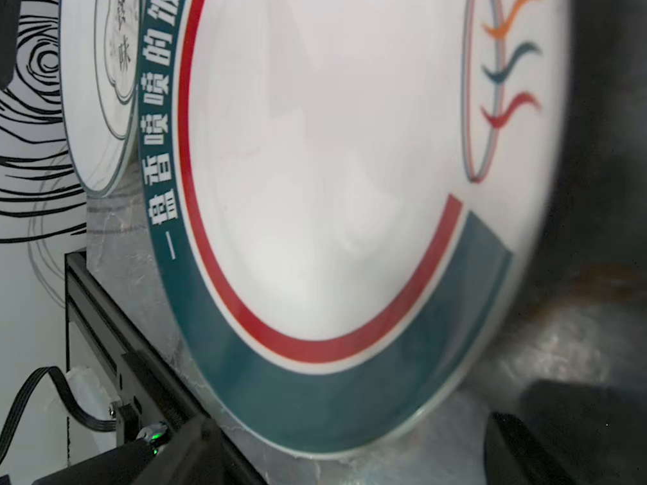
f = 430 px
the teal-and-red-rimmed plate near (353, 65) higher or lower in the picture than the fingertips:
Higher.
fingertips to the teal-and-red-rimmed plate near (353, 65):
4 in.
